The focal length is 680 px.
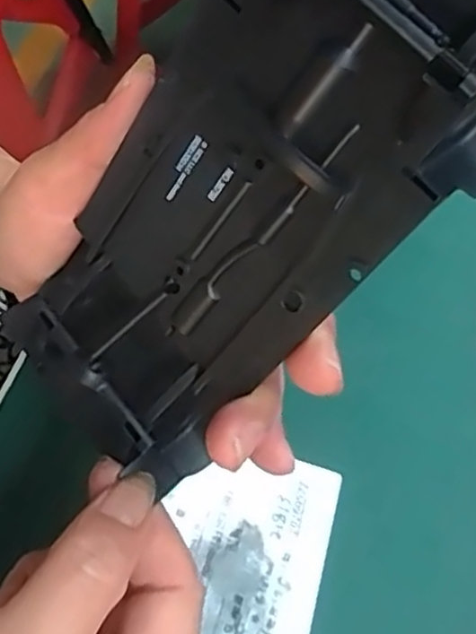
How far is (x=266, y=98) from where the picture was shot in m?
0.14

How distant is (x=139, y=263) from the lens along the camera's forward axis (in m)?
0.19

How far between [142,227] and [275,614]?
16.7 centimetres

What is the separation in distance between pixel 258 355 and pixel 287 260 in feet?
0.09

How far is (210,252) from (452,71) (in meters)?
0.08

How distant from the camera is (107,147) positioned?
177 mm

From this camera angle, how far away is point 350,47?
126mm

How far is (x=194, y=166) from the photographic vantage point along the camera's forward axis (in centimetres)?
16.3

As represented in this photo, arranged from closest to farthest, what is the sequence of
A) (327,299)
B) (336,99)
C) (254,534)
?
(336,99) → (327,299) → (254,534)

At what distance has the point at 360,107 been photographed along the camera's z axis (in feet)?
0.43

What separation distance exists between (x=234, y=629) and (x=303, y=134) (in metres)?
0.20

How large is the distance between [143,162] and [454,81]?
86 millimetres

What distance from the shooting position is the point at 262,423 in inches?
7.03

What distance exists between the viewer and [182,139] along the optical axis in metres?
0.16

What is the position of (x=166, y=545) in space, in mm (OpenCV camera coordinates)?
(-20, 63, 210)

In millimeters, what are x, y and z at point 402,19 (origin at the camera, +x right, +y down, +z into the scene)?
(29, -52, 112)

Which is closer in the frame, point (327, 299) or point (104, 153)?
point (327, 299)

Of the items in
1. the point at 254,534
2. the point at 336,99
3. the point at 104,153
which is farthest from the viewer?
the point at 254,534

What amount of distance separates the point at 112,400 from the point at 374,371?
0.473 feet

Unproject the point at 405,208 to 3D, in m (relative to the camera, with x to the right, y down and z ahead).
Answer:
(0.034, -0.022, 0.136)

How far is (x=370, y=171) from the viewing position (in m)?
0.14

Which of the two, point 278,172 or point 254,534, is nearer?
point 278,172
